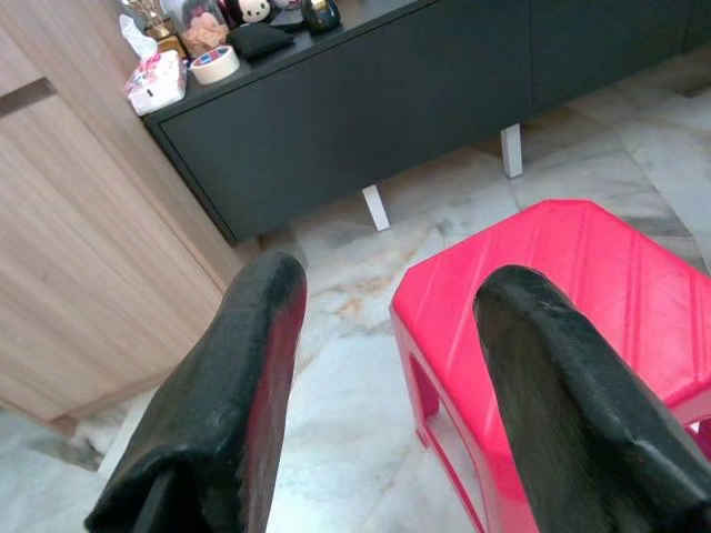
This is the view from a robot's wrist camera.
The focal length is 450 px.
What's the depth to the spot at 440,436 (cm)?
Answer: 69.9 cm.
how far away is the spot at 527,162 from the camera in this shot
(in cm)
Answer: 126.6 cm.
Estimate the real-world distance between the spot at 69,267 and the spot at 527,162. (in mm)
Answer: Looks like 1142 mm.
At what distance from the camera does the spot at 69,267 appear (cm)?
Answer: Its depth is about 79.4 cm.
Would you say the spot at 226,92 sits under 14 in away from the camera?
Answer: No
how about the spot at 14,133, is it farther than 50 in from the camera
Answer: No
